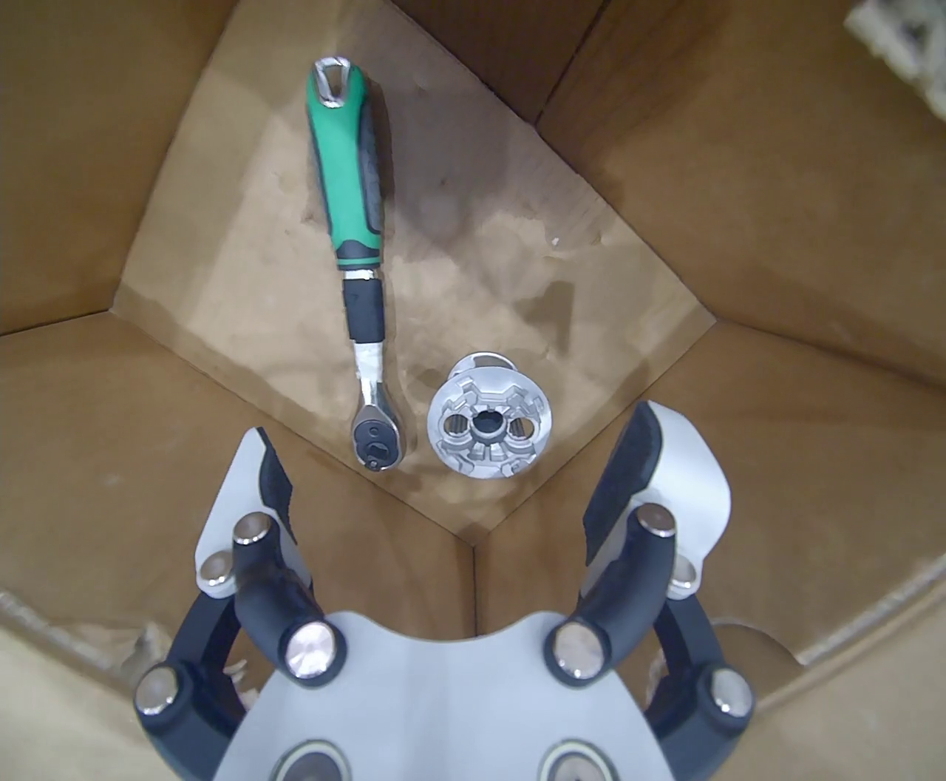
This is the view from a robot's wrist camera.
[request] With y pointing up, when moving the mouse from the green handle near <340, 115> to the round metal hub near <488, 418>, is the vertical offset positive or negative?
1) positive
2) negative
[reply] 2
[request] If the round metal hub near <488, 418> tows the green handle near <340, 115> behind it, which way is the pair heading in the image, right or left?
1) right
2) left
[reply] 1
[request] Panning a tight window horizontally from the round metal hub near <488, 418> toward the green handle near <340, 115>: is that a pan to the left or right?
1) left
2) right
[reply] 1
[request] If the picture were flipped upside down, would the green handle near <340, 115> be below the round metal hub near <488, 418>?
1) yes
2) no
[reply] 1
